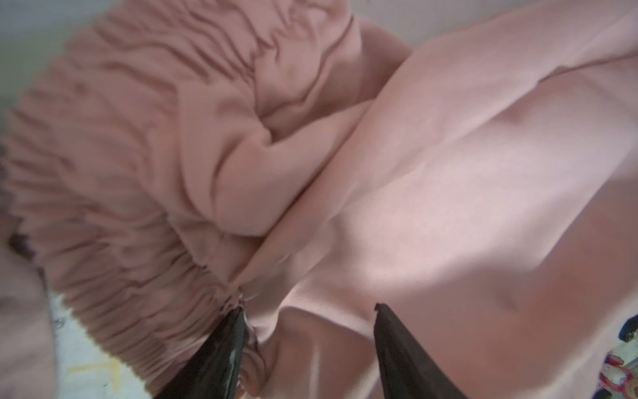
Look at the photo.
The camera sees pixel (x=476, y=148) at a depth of 9 cm.
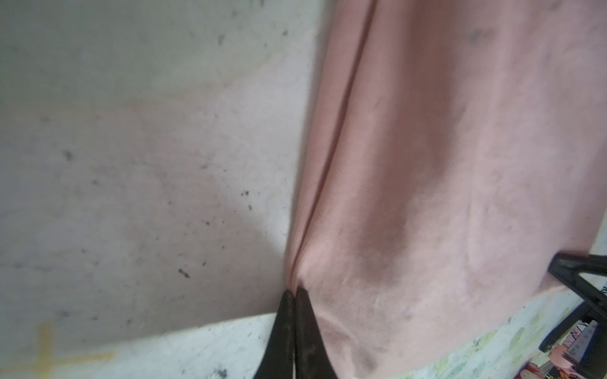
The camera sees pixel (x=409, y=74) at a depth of 6 cm.
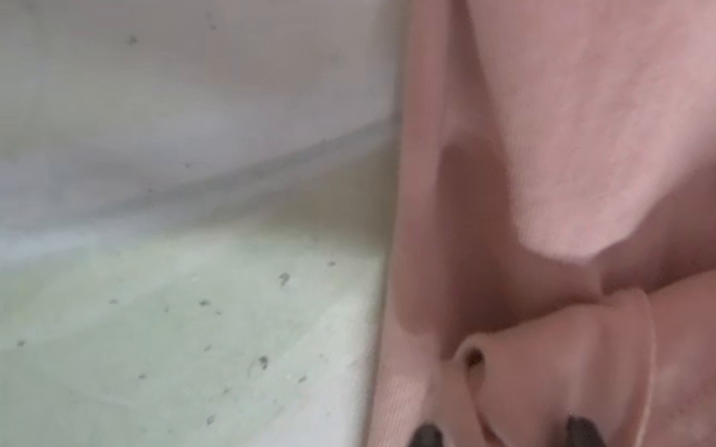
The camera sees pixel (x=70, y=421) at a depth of 12 cm.
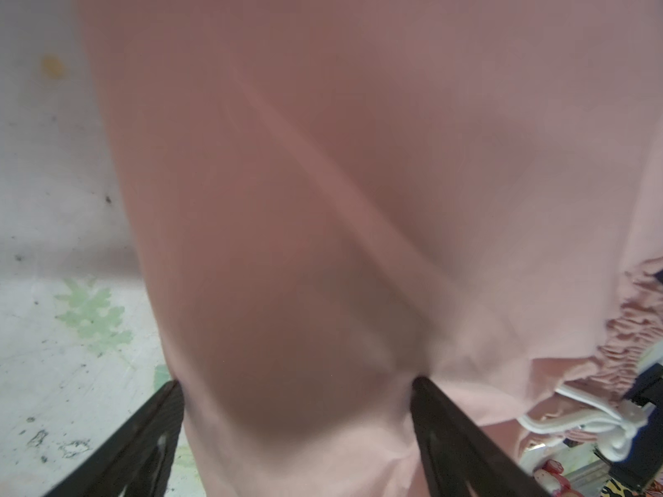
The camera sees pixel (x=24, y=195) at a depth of 8 cm.
